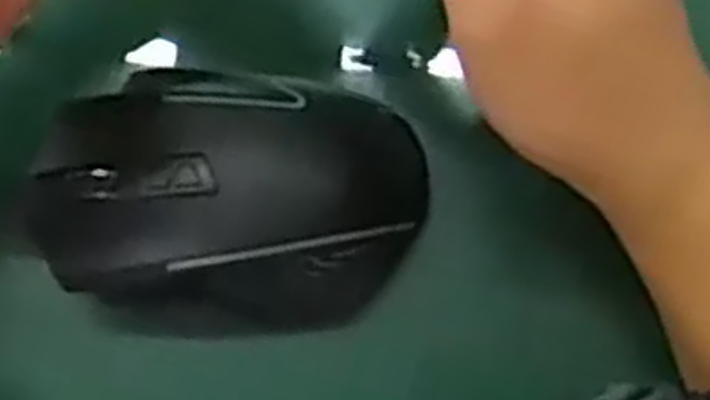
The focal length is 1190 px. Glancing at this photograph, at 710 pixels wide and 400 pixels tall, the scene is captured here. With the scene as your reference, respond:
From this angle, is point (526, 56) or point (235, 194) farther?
point (235, 194)

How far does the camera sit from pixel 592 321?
0.366 meters

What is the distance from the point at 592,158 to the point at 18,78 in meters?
0.201

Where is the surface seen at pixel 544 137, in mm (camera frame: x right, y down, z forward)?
(49, -16, 307)

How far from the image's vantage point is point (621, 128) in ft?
1.000

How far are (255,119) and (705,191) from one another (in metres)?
0.133

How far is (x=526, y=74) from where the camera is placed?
0.297 m

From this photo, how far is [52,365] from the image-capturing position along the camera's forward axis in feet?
1.345

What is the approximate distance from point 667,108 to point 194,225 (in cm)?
14.1

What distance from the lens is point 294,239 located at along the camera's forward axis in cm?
35.1

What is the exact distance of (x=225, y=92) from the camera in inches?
14.22

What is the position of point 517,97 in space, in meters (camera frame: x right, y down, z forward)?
(0.041, -0.026, 0.300)

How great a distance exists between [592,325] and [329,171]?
3.74 inches

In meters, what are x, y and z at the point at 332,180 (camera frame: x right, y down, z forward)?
(-0.006, -0.006, 0.350)

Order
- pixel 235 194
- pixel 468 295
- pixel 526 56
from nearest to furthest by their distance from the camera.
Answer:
pixel 526 56 < pixel 235 194 < pixel 468 295

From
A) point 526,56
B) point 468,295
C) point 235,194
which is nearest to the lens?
point 526,56

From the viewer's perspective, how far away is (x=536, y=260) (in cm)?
37.8

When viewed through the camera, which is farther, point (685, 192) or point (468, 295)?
point (468, 295)

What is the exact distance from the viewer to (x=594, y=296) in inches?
14.44

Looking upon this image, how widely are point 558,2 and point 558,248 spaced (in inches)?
4.33

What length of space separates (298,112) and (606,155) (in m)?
0.096

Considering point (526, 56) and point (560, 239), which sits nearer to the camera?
point (526, 56)

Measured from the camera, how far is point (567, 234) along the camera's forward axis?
0.376m
